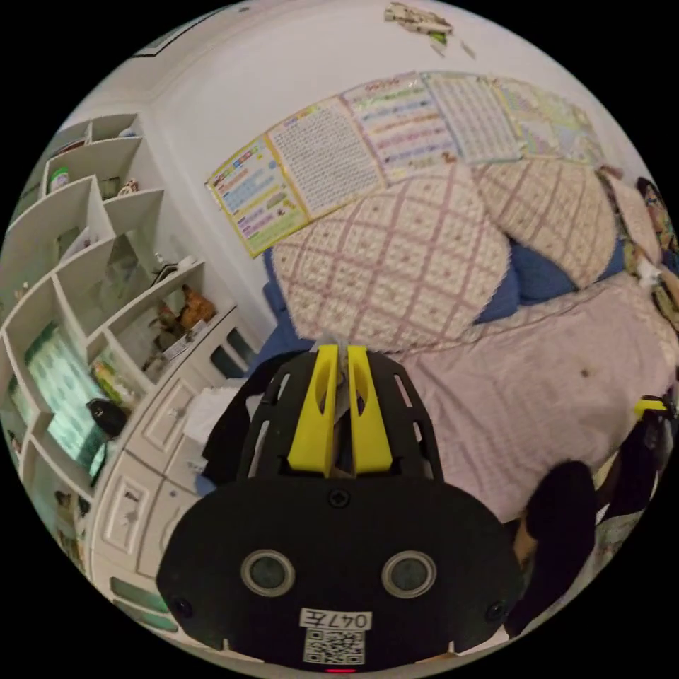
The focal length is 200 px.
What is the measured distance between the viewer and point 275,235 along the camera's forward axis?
57.48 inches

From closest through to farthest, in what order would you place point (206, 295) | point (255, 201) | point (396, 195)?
point (396, 195)
point (255, 201)
point (206, 295)

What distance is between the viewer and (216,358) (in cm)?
150.0

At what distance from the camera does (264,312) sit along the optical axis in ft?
6.04

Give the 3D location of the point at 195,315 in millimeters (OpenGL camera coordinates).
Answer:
(-1351, 283, -1500)

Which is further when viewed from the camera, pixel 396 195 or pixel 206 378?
pixel 206 378

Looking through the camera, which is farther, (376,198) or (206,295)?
(206,295)

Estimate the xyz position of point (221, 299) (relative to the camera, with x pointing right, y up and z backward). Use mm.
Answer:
(-1212, 463, -1723)

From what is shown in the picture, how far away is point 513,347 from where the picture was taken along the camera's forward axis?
84.2 centimetres

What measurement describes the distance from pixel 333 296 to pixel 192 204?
1.61m

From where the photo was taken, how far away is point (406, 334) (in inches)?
43.69

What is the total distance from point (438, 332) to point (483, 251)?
1.750ft

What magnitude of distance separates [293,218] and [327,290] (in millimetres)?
784

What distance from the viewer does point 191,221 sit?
126.3 centimetres

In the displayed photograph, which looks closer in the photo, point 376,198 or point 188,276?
point 376,198

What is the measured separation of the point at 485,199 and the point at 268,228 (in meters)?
1.59

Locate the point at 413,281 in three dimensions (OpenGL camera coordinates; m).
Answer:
(0.374, 0.344, -0.992)

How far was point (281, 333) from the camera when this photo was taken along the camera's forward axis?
60.04 inches

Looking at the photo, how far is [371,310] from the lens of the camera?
110.5 centimetres

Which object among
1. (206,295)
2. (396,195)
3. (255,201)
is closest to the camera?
(396,195)

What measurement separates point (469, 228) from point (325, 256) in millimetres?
828

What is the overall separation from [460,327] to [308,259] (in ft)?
3.22

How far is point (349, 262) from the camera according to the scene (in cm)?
104.9
